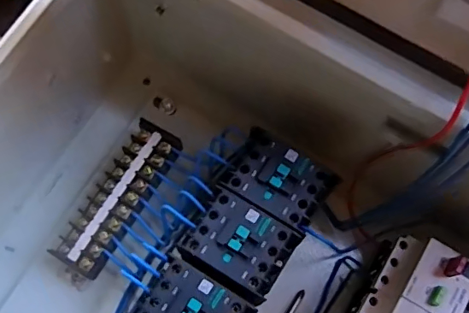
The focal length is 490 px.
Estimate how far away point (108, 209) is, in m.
0.427
